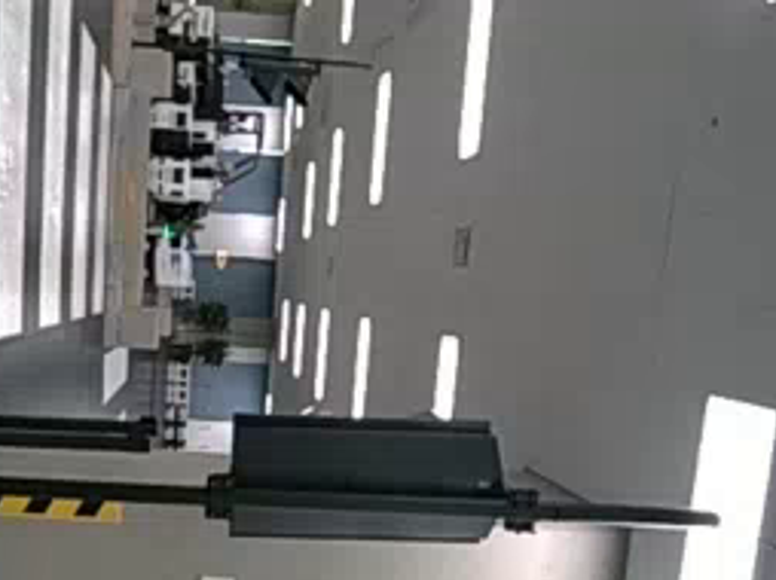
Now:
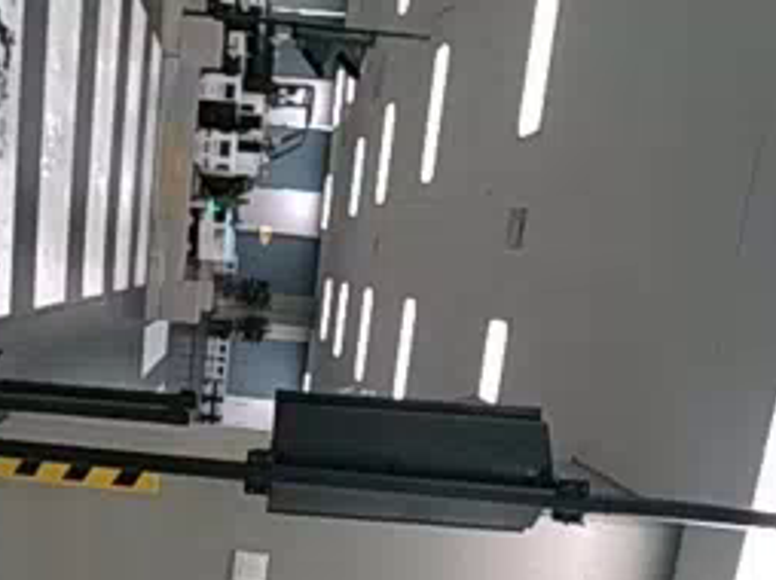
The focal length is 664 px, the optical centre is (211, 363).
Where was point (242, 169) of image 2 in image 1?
[196, 195]
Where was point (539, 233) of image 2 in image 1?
[483, 251]
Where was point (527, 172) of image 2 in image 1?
[470, 194]
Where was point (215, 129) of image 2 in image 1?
[168, 157]
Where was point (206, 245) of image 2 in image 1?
[163, 271]
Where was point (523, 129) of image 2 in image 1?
[464, 152]
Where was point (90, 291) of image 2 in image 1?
[47, 321]
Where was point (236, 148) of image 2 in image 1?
[189, 174]
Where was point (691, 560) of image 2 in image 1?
[639, 561]
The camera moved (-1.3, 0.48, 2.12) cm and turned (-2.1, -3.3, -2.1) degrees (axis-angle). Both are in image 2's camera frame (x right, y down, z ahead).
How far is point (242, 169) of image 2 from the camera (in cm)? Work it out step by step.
Match in image 1: (196, 195)
Lens distortion: small
Without the rotation = (196, 195) rotated by (2.1, 3.3, 2.1) degrees = (241, 169)
Disparity in x = 241 - 242 = -1 px, too small to triangulate
Estimated depth: about 946.3 cm
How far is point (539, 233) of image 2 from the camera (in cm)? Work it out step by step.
Match in image 1: (483, 251)
Lens distortion: small
Without the rotation = (483, 251) rotated by (2.1, 3.3, 2.1) degrees = (535, 234)
Disparity in x = 535 - 539 = -4 px, too small to triangulate
Estimated depth: about 384.1 cm
